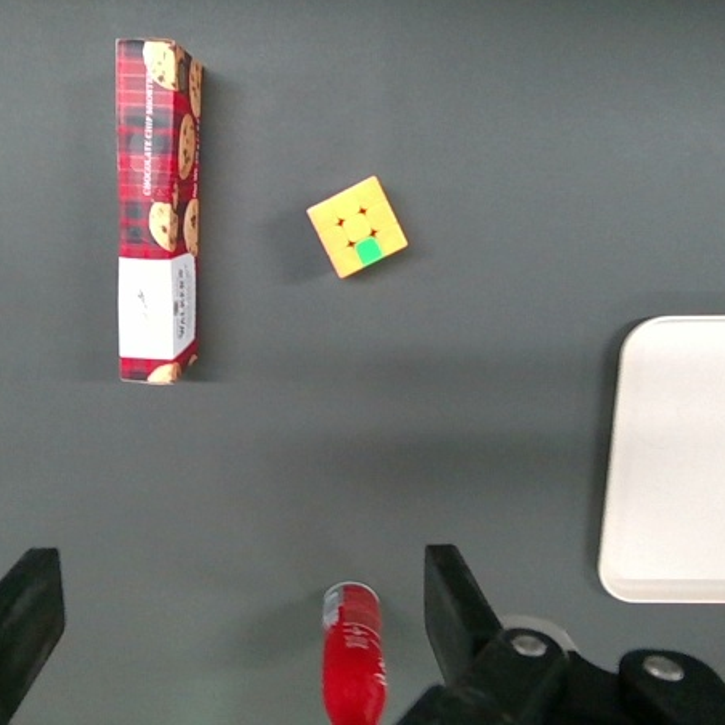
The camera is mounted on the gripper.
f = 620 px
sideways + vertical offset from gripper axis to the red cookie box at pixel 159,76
Shift 68mm left and 188mm up.

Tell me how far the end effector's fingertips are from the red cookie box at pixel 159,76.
Looks like 343mm.

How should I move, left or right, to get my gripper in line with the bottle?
It's right for the bottle.

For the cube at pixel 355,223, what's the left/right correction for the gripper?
Close to 66mm right.

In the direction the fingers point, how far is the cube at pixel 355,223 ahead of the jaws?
The cube at pixel 355,223 is 312mm ahead.

